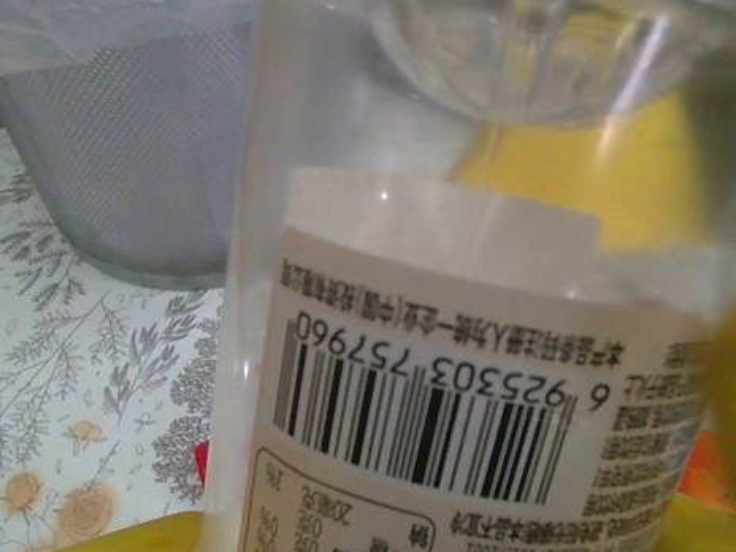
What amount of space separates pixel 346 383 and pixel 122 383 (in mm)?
382

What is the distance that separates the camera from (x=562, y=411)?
0.05m

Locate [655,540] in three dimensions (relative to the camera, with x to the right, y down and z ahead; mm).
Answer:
(31, 28, 64)

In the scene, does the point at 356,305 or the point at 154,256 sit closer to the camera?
the point at 356,305

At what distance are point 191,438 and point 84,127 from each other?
188mm

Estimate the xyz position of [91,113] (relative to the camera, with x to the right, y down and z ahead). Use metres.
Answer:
(-0.138, -0.081, 0.315)

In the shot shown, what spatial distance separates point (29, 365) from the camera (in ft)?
1.30

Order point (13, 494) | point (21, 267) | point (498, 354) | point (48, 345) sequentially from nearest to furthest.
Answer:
1. point (498, 354)
2. point (13, 494)
3. point (48, 345)
4. point (21, 267)

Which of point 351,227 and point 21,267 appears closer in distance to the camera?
point 351,227

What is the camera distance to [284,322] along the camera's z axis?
0.180ft

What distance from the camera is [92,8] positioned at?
0.792 ft

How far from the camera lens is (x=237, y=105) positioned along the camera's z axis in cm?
33.2

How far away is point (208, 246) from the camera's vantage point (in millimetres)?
414

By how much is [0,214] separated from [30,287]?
7.6 cm

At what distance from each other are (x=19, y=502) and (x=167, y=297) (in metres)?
0.16

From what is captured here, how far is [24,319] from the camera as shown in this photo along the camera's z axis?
0.42 meters

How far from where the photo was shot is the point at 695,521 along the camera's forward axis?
2.72 inches
